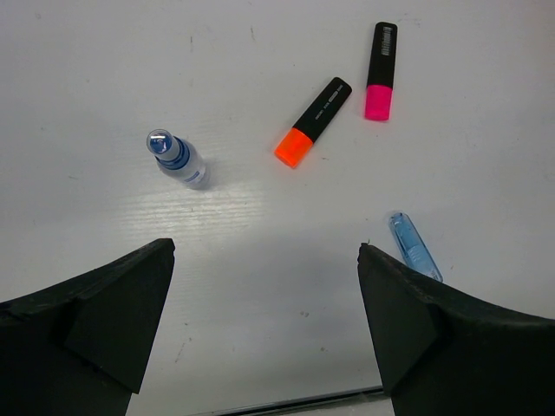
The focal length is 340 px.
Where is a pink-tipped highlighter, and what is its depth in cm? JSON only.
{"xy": [384, 45], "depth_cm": 35.2}
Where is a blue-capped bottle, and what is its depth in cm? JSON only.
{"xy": [179, 160], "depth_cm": 23.9}
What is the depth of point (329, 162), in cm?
35.4
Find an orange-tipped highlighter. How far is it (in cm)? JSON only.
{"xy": [316, 117], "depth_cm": 34.1}
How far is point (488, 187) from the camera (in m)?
0.37
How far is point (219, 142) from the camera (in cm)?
34.6
